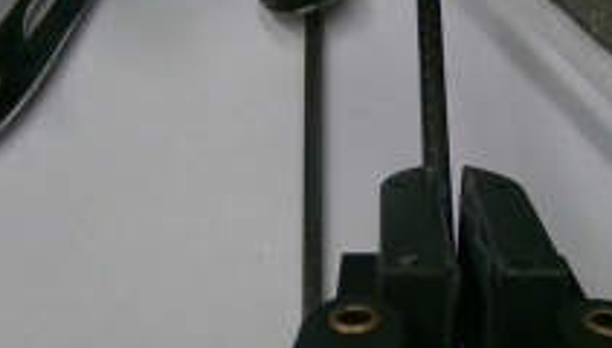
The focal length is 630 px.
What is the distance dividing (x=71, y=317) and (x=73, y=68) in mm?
101

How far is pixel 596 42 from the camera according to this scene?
0.208 m

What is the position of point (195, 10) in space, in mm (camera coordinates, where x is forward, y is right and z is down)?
(254, -42, -64)

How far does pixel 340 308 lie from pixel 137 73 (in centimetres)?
19.1

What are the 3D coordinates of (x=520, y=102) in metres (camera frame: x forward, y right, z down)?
(0.200, 0.071, -0.023)

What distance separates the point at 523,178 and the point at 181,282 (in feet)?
0.346

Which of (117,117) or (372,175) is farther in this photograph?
(117,117)

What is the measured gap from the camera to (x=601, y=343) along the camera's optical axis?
0.199 ft

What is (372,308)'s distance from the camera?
0.067m

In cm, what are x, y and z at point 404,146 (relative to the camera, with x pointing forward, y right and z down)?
(20.0, 3.2, -0.9)

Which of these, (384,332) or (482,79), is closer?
(384,332)

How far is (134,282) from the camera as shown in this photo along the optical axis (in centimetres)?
19.0

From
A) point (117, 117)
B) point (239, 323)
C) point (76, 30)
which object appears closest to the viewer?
point (239, 323)

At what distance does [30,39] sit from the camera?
0.250 metres

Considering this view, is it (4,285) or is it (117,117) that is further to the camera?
(117,117)

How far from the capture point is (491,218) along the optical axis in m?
0.080

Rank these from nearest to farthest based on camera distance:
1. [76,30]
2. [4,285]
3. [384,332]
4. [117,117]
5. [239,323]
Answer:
[384,332] → [239,323] → [4,285] → [117,117] → [76,30]

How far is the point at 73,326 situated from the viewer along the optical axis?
18.6 cm

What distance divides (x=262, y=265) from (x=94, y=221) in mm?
57

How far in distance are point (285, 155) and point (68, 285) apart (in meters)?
0.075

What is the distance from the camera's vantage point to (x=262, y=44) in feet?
0.778

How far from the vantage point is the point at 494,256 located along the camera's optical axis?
2.85 inches

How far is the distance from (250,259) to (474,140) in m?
0.078
